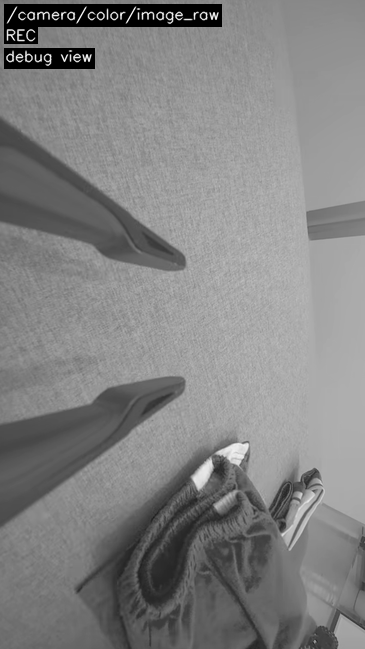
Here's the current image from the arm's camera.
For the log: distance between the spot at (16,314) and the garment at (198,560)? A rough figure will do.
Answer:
The distance is about 181 mm.
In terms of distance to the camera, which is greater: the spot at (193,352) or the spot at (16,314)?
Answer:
I'd go with the spot at (193,352).
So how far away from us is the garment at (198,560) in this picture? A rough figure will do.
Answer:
168 mm, roughly.
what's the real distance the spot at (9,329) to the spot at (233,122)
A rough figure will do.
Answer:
I get 198 mm.
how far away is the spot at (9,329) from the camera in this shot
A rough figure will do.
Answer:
Approximately 114 mm.
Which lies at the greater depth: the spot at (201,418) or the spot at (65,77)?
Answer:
Looks like the spot at (201,418).
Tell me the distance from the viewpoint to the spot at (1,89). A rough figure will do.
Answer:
Depth: 98 mm.
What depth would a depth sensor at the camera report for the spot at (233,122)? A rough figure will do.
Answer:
It's roughly 185 mm from the lens.
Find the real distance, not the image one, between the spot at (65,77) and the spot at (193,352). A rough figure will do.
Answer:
Approximately 159 mm.
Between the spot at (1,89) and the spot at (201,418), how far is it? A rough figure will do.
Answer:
213 mm
